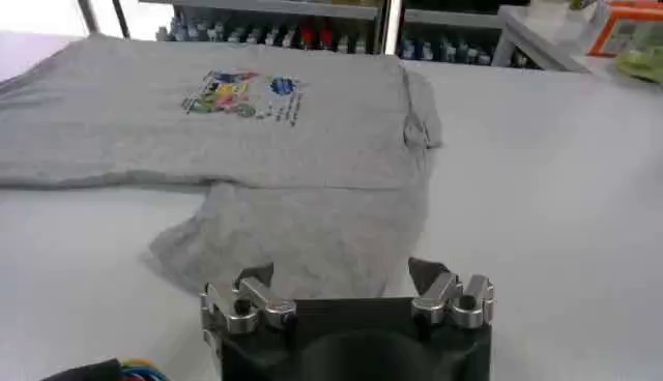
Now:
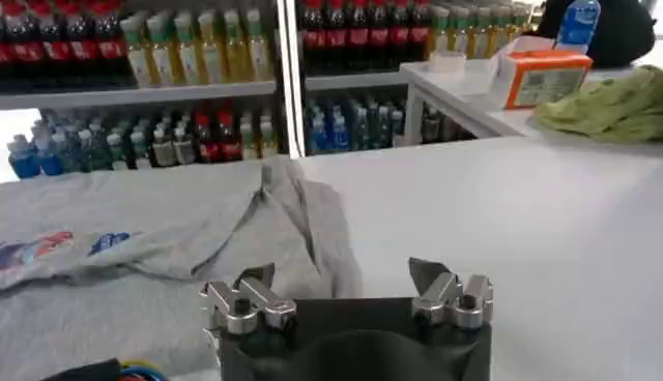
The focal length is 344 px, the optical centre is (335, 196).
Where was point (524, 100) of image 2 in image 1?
[611, 49]
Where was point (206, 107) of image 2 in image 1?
[309, 25]
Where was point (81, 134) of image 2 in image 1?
[208, 32]
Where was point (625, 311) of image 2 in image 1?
[611, 170]
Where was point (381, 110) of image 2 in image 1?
[470, 52]
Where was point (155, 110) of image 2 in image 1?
[266, 23]
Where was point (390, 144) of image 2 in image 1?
hidden
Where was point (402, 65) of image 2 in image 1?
[501, 7]
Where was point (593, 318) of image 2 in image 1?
[587, 169]
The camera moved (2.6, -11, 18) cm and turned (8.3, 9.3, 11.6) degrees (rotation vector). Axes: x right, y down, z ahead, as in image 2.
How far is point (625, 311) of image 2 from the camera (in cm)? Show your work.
Same point in image 1: (611, 170)
Lens distortion: small
Without the rotation = (611, 170) rotated by (-8.3, -9.3, -11.6) degrees = (523, 176)
Disparity in y = 176 - 311 = -135 px
Pixels from centre = 176 - 196 = -20 px
Depth = (focal length * move down - pixels from centre * move ahead) / disparity = (344 * (-11) - (-20) * 18) / (-135) = (-3784 - (-360)) / (-135) = -3424 / (-135) = 25.4 cm
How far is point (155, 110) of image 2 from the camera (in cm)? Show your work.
Same point in image 1: (266, 23)
Lens distortion: small
Without the rotation = (266, 23) rotated by (-8.3, -9.3, -11.6) degrees = (183, 97)
Disparity in x = 183 - 155 = 28 px
Pixels from centre = 183 - 335 = -152 px
Depth = (focal length * move right - pixels from centre * move ahead) / disparity = (344 * 2.6 - (-152) * 18) / 28 = (894.4 - (-2736)) / 28 = 3630.4 / 28 = 129.7 cm
